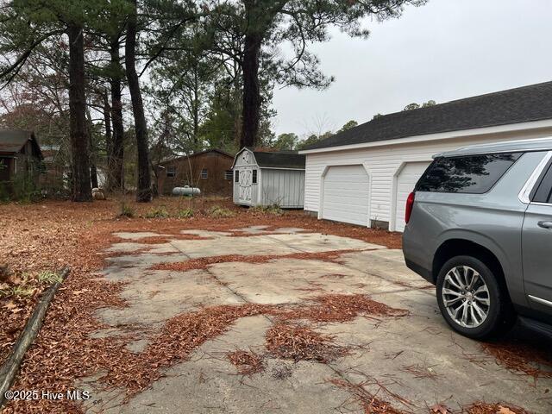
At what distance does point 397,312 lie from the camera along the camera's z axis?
4156 mm

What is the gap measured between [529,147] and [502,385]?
1.90m

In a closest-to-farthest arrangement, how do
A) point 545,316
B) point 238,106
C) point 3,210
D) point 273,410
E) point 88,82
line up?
point 273,410 < point 545,316 < point 3,210 < point 88,82 < point 238,106

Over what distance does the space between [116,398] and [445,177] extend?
3.45m

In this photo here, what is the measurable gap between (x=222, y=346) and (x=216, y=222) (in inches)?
418

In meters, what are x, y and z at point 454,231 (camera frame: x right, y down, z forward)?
(1.64, 0.23, 3.55)

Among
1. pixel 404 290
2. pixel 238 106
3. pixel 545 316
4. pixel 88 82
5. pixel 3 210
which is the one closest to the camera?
pixel 545 316

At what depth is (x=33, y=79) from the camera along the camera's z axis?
67.0 ft

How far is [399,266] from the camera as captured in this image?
6.71 m

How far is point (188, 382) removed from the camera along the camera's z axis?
8.68 ft

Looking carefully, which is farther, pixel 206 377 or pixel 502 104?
pixel 502 104

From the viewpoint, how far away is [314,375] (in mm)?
2762

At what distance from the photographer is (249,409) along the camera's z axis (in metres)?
2.36

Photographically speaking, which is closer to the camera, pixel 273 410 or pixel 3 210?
pixel 273 410

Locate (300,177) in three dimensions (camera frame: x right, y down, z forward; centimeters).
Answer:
(123, -149, 1939)

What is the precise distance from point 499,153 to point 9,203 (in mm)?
20793

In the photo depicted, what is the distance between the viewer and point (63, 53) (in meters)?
20.2

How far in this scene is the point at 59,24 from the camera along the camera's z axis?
16.0 meters

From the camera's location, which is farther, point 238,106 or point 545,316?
point 238,106

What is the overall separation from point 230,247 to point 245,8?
1159cm

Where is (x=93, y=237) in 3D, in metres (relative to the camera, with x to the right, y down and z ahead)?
(-4.39, 0.74, 9.33)

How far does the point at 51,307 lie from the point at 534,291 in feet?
14.4

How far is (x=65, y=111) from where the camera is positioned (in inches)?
868
